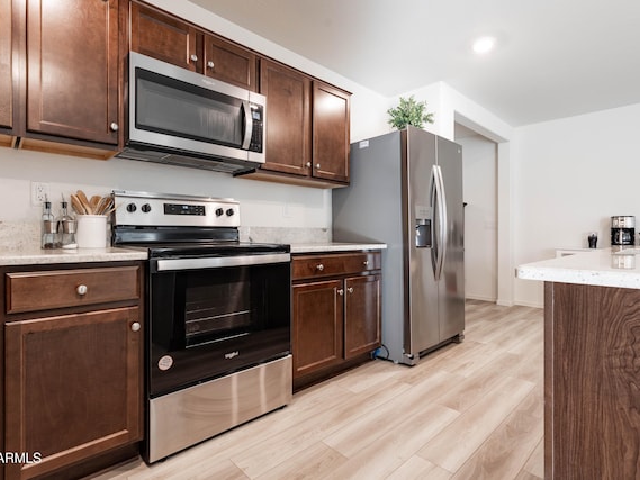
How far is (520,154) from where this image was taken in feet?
16.1

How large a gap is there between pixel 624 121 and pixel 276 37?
412cm

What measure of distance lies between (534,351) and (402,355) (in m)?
1.21

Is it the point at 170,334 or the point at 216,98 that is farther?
the point at 216,98

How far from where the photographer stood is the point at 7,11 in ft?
4.71

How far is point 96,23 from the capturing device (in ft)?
5.44

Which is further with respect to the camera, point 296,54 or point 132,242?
point 296,54

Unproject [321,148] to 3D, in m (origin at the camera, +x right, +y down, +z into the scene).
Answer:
(0.01, -0.68, 2.68)

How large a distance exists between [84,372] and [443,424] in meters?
1.66

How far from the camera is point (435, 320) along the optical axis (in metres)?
2.84

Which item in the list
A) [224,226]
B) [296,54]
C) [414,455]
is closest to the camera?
[414,455]

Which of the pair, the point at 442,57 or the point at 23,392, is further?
the point at 442,57

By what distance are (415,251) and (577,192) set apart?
3.12 meters

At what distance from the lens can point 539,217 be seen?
472 cm

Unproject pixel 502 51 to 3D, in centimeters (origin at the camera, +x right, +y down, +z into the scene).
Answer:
(144, -149, 283)

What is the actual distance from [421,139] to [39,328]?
250 centimetres

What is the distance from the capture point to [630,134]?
4.09 meters

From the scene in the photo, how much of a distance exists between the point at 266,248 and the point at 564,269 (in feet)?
4.47

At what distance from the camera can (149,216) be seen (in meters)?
1.98

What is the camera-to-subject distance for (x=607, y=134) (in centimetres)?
423

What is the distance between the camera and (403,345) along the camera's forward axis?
264cm

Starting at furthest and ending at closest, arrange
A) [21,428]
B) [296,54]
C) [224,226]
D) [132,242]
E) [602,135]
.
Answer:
[602,135] > [296,54] > [224,226] > [132,242] > [21,428]

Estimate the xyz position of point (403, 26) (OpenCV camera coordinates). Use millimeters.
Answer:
(577, -1482, 2484)
